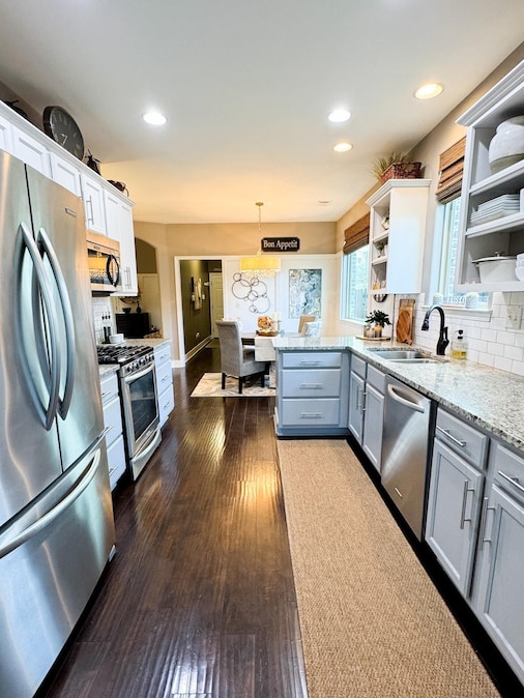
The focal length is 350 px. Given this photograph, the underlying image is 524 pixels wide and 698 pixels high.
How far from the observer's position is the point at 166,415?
12.2 feet

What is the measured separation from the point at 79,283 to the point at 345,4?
1818mm

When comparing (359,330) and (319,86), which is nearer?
(319,86)

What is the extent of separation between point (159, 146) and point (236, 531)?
3279mm

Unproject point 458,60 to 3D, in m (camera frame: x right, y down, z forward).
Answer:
(1.18, -1.73, 2.18)

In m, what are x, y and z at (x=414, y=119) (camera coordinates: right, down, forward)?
(1.22, -1.83, 2.88)

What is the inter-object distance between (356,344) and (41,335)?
2.66 meters

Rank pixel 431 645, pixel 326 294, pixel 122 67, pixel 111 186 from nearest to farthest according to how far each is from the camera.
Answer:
pixel 431 645, pixel 122 67, pixel 111 186, pixel 326 294

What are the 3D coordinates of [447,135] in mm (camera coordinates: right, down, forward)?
(1456, -1666, 2816)

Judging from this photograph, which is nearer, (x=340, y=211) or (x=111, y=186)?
(x=111, y=186)

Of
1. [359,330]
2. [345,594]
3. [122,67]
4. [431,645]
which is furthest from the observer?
[359,330]

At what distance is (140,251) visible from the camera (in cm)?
742

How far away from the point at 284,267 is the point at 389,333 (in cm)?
345

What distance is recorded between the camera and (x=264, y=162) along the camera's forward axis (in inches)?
148

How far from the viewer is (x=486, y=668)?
4.12 feet

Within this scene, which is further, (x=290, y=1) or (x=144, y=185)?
(x=144, y=185)

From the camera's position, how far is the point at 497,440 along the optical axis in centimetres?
122

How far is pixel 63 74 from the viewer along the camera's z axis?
2203 mm

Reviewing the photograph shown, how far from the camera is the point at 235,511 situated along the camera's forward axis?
7.39ft

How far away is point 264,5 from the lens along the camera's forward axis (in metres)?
1.73

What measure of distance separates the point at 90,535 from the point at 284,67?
2796 mm

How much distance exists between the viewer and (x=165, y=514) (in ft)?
7.32

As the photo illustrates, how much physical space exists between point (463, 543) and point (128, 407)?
2.21 metres
